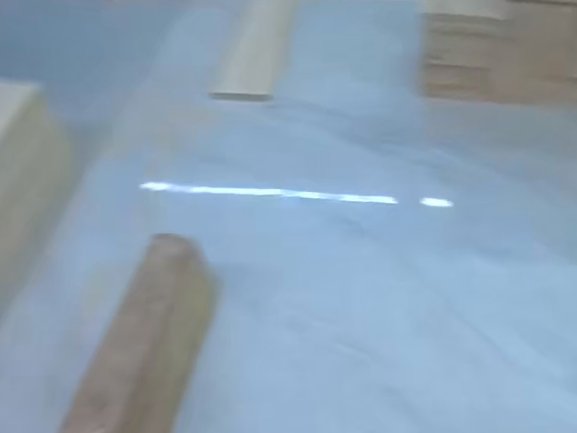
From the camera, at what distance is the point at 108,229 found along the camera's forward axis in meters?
0.652

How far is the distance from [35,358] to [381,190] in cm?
41.7

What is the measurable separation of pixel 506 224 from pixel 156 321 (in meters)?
0.379

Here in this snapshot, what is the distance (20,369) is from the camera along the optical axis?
0.539 metres

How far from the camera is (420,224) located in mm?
573

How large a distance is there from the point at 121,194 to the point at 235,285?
0.227 m

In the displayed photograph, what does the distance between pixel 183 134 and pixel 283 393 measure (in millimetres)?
389

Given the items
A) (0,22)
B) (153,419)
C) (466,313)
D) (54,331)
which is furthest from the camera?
(0,22)

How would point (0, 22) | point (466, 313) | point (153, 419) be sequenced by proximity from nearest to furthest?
point (153, 419) < point (466, 313) < point (0, 22)

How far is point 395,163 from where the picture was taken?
0.618m

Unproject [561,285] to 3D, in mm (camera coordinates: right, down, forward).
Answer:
(279, 71, 516)

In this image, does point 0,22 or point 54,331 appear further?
point 0,22

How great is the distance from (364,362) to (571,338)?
20.1 cm

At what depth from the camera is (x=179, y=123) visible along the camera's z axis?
72.7 cm

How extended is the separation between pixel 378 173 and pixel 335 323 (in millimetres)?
195

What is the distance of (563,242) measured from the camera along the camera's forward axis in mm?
537

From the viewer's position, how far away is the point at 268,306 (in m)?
0.536

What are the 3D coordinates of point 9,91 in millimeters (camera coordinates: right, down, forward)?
(-310, -139, 584)

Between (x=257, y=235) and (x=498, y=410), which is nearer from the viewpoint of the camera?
(x=498, y=410)

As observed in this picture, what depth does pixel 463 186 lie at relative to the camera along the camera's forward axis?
1.932 ft

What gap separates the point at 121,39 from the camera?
2.541ft

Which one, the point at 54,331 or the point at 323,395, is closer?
the point at 323,395

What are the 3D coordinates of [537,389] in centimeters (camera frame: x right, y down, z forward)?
(22.9, 15.9, 46.8)
